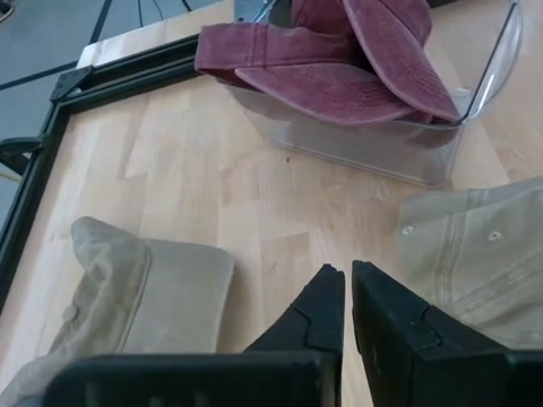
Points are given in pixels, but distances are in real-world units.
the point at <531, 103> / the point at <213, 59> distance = 30.6cm
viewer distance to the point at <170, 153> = 47.5cm
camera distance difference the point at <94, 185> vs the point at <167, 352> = 18.7cm
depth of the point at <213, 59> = 31.0cm
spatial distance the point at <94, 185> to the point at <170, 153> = 10.8cm
